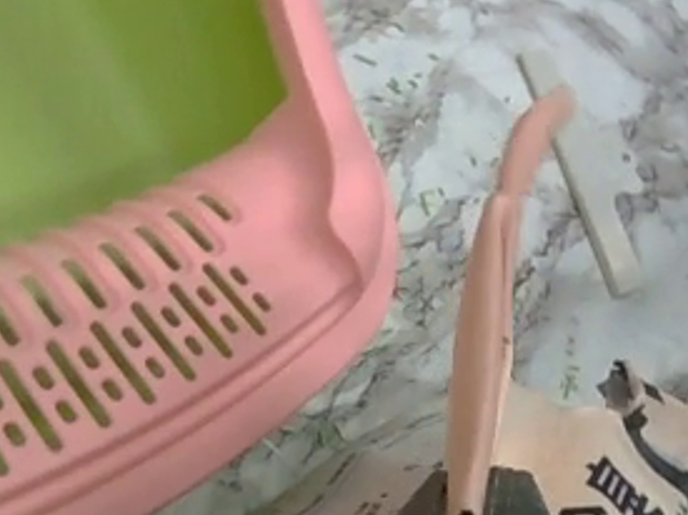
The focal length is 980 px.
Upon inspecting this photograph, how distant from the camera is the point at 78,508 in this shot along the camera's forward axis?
0.243 metres

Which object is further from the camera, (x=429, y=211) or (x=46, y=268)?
(x=429, y=211)

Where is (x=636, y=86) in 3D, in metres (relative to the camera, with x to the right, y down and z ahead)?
(0.189, -0.112, 0.629)

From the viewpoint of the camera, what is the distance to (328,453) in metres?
0.387

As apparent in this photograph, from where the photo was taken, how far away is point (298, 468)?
14.88 inches

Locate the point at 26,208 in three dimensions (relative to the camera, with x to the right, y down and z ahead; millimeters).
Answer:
(-106, -15, 360)

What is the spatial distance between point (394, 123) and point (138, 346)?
0.251m

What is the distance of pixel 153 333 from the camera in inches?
10.60

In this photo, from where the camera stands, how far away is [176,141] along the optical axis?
0.392 metres

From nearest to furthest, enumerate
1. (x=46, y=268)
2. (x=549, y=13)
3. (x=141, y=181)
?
(x=46, y=268) < (x=141, y=181) < (x=549, y=13)

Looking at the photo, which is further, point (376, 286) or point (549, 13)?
point (549, 13)

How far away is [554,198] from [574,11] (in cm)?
15.1

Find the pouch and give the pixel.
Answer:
[601,496]

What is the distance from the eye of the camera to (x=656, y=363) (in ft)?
1.731

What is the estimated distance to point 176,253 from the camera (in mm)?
283

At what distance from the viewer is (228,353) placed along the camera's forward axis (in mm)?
275

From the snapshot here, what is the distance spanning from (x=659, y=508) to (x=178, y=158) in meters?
0.244

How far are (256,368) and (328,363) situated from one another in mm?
29
